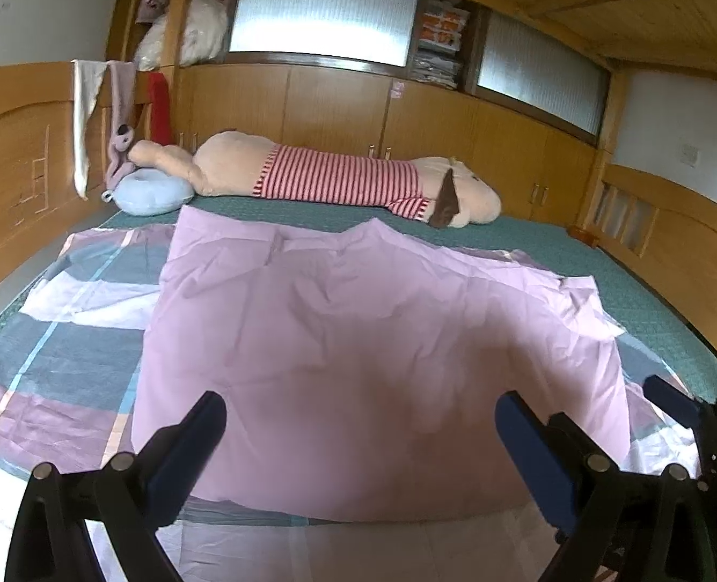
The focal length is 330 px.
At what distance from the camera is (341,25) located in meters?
0.981

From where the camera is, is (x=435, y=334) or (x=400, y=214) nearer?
(x=435, y=334)

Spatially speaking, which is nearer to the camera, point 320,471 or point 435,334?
point 320,471

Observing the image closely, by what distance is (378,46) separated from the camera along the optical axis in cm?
104.1

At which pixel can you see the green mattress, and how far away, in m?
(627, 279), 0.978 m

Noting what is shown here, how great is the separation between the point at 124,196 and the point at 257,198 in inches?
16.97

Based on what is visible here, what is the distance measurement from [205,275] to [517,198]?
1401mm

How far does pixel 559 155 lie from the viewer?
4.008ft

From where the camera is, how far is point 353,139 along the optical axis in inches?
45.92

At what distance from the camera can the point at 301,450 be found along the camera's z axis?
0.208m

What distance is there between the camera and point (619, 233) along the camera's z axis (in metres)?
1.102

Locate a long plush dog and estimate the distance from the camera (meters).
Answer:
(337, 178), 1.004 meters

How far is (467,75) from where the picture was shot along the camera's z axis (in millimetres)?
1114

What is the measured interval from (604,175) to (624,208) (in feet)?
0.698

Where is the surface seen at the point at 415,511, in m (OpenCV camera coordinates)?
(0.046, 0.179, 0.221)

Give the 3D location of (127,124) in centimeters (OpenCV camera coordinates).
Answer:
(-69.1, -50.8, 71.7)

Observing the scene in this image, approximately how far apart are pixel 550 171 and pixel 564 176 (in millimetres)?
94

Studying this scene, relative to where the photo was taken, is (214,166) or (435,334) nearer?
(435,334)

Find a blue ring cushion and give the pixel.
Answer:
(150,194)

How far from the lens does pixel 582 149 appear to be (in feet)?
3.945
